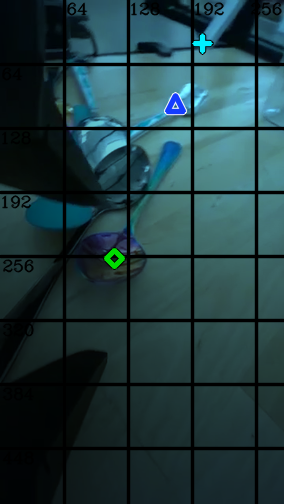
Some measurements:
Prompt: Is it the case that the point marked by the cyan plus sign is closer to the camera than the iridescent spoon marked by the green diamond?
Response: no

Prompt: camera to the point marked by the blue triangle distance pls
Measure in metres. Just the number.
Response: 0.27

